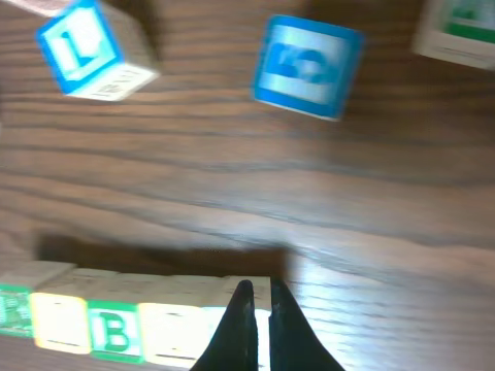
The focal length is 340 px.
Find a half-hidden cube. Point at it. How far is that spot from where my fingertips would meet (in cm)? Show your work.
Where the fingertips would meet: at (250, 306), depth: about 9.5 cm
Half-hidden cube: at (93, 41), depth: about 13.4 cm
Forward = object depth - fingertip depth = 13.4 - 9.5 = 3.9 cm
Right of the fingertips: about -6.4 cm
Down from the fingertips: about -9.2 cm
Total distance = sqrt(forward^2 + right^2 + down^2) = sqrt(3.9^2 + (-6.4)^2 + (-9.2)^2) = 11.9 cm
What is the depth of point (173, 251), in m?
0.175
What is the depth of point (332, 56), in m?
0.113
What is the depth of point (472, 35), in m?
0.102
